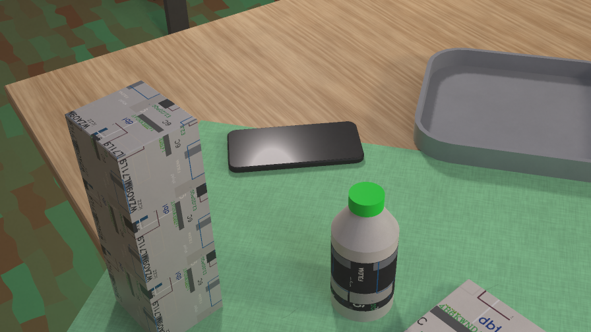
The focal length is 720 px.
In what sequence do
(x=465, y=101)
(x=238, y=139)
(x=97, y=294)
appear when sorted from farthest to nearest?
(x=465, y=101) → (x=238, y=139) → (x=97, y=294)

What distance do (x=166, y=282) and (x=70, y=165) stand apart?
308 millimetres

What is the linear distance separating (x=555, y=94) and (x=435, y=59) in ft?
0.526

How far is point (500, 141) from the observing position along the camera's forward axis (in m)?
0.857

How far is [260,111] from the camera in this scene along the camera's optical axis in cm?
92.7

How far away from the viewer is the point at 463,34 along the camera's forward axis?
1.068m

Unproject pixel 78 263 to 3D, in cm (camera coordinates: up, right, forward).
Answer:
(-25.3, -55.9, 187.0)

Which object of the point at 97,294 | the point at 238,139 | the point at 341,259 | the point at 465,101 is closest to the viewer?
the point at 341,259

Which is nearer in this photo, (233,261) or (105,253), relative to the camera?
(105,253)

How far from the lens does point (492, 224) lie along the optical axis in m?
0.752

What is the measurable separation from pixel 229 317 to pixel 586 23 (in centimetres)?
73.9

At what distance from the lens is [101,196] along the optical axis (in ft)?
1.883

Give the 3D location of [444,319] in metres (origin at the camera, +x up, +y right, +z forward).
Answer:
(-0.137, 0.132, 0.642)

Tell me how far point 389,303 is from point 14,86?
2.034ft

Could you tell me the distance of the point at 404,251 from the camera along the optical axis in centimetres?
72.5

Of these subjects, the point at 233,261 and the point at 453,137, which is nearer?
the point at 233,261

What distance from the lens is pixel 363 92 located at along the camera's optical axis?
3.133ft

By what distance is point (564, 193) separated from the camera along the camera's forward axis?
0.787m

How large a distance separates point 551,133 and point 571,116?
48 mm

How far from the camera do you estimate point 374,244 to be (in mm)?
601

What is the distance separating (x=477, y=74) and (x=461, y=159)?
194 mm

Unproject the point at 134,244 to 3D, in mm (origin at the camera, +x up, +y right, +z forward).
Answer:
(-61, -126, 565)

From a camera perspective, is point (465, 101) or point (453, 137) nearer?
point (453, 137)
